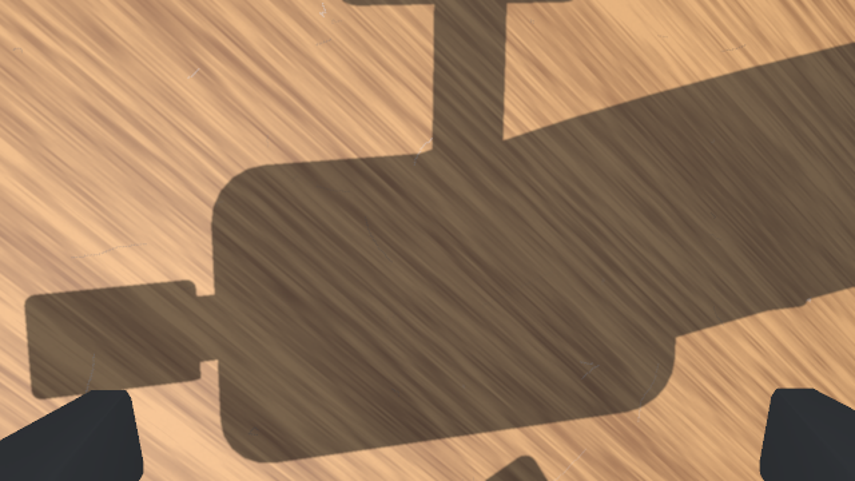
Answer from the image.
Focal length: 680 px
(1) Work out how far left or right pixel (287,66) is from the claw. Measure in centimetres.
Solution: left by 3.2 cm
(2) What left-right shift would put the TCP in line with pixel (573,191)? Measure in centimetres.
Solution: right by 2.7 cm
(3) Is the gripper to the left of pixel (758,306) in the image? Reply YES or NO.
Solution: YES
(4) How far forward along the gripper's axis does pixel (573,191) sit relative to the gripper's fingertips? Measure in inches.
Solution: 2.1 in
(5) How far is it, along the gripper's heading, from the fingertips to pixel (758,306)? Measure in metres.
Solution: 0.056 m
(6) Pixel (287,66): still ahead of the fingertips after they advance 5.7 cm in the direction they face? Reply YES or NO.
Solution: NO
